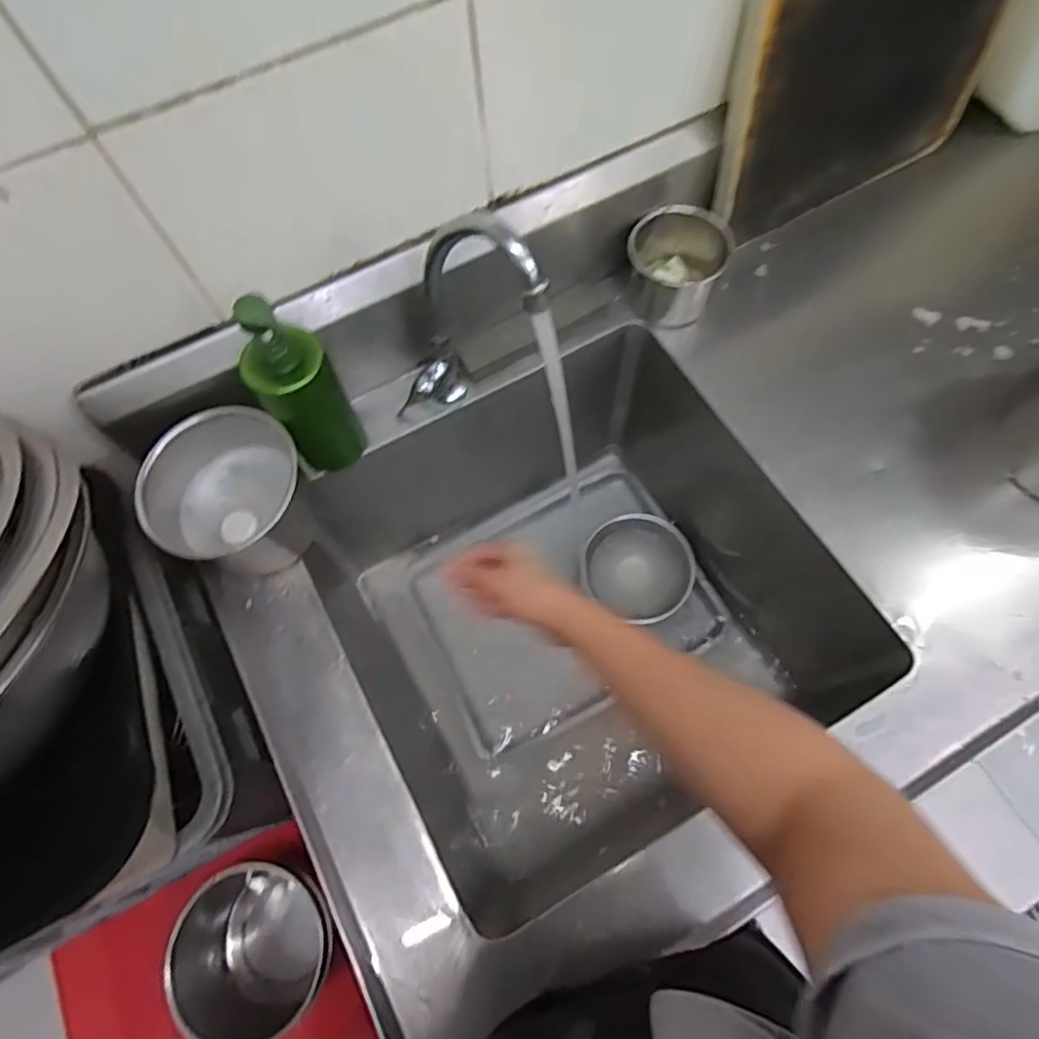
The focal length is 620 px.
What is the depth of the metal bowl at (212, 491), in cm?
65.5
